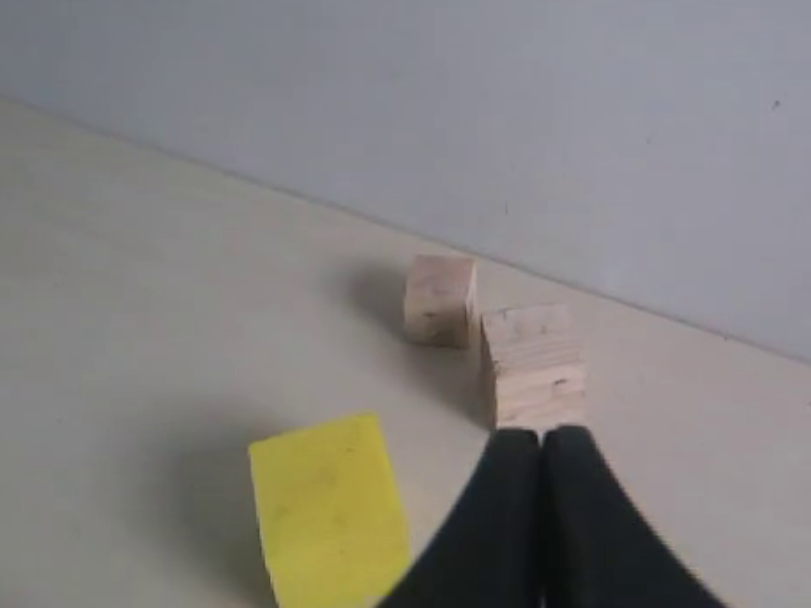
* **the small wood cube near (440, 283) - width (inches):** 1.6
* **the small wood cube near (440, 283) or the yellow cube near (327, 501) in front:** yellow cube
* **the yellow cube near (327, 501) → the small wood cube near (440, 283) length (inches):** 6.7
